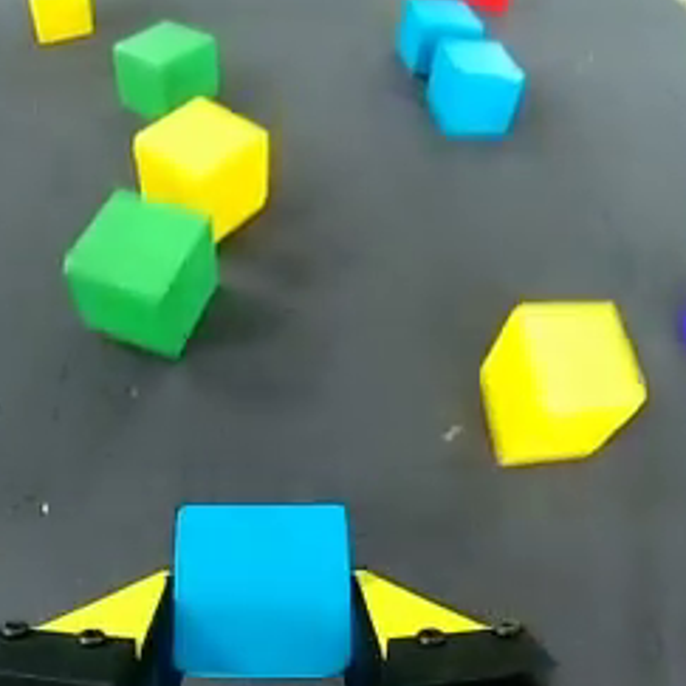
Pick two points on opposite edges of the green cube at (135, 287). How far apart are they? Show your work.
Actual span ≈ 3.9 cm
Edge pixels: (118, 340), (164, 204)
Apparent span = √((164 - 118)² + (340 - 204)²) = 144 px
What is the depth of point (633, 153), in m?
0.23
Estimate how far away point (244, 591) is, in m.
0.09
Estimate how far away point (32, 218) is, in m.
0.20
